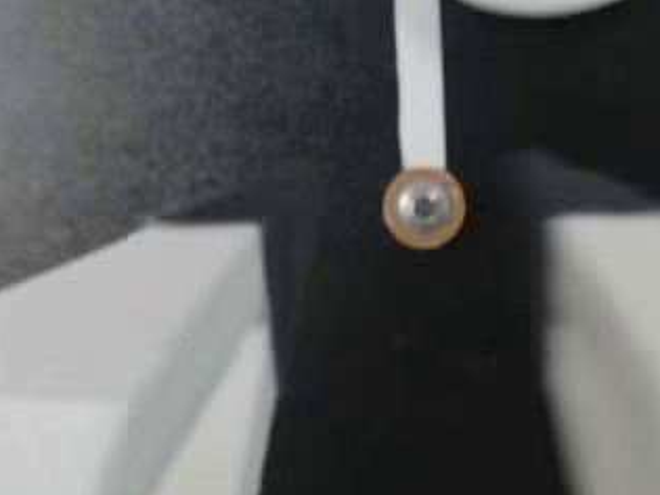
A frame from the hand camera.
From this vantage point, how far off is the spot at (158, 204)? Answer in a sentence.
The spot at (158, 204) appears at a camera distance of 280 mm.
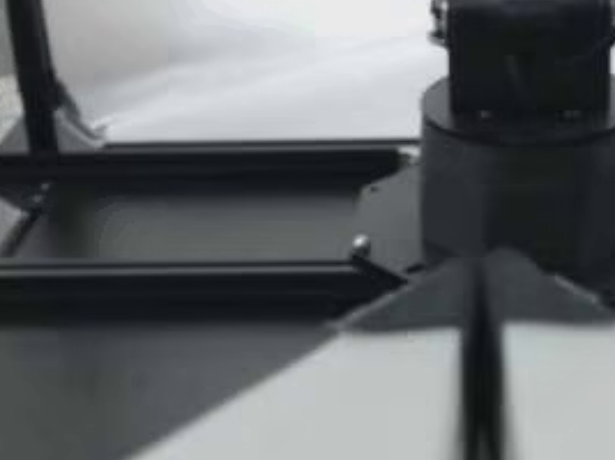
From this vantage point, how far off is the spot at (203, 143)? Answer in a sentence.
The spot at (203, 143) appears at a camera distance of 935 mm.
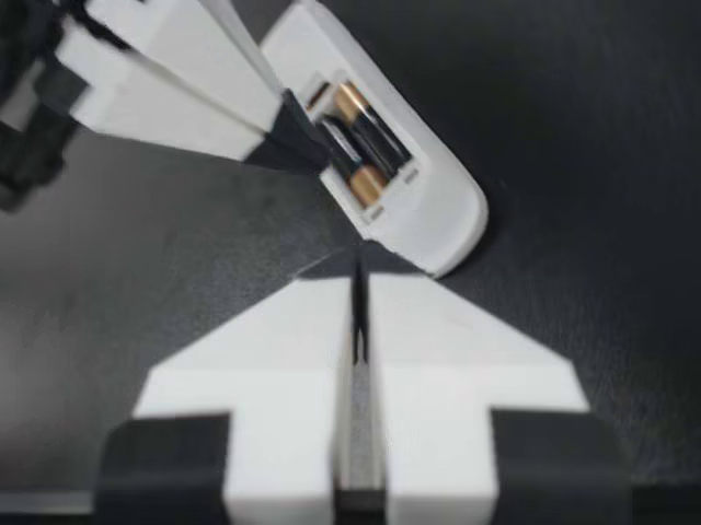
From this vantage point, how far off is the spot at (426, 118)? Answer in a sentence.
The spot at (426, 118) appears at a camera distance of 294 mm.
